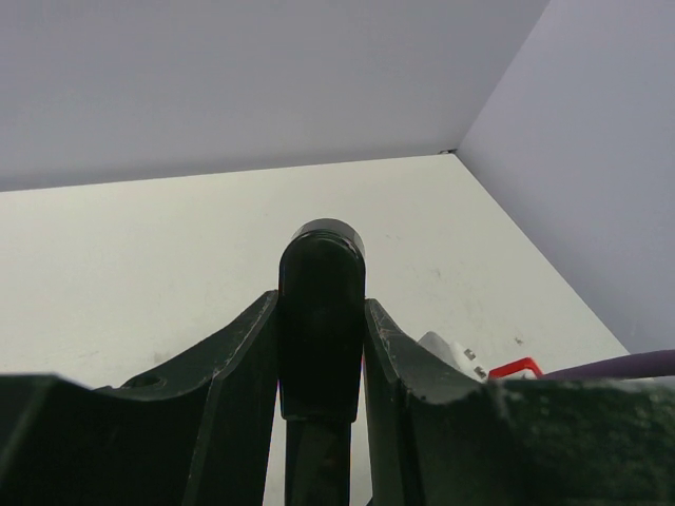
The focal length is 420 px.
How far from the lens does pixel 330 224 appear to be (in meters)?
0.133

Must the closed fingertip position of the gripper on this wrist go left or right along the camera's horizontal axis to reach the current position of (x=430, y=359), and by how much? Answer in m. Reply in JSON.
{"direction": "right", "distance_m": 0.025}

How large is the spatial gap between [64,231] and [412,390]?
20.17 inches

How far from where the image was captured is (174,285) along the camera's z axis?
464mm

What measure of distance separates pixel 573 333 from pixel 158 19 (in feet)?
2.174

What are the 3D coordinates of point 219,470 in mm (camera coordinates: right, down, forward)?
(-21, 39, 75)

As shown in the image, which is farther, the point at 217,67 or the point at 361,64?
the point at 361,64

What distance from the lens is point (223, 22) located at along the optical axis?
1.464 feet

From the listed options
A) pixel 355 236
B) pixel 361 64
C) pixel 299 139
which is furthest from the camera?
pixel 299 139

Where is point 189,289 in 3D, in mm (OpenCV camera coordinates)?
(-164, 36, 466)

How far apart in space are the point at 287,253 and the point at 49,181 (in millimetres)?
511

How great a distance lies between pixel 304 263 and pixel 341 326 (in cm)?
2.3

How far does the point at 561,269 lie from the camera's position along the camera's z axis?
2.358 feet

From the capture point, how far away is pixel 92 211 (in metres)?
0.493

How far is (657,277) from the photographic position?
600mm

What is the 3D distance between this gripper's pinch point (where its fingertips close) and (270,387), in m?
0.035

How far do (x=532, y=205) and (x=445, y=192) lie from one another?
0.160m

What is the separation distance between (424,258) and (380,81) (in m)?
0.273

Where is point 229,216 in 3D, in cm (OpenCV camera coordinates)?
(-14.1, -5.4, 55.2)

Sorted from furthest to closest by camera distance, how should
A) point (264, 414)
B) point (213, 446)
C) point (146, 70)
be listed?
point (146, 70), point (264, 414), point (213, 446)

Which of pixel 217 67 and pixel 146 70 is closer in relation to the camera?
pixel 146 70

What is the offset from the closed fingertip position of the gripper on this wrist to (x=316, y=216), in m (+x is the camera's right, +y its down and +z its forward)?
(-0.022, -0.076, 0.452)

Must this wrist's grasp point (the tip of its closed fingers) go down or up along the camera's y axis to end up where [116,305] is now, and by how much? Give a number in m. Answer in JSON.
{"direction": "down", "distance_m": 0.032}

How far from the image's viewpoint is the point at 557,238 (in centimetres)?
71.6

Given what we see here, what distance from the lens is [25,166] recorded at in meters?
0.472

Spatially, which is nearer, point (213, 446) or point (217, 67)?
point (213, 446)

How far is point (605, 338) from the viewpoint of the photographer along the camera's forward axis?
618 mm
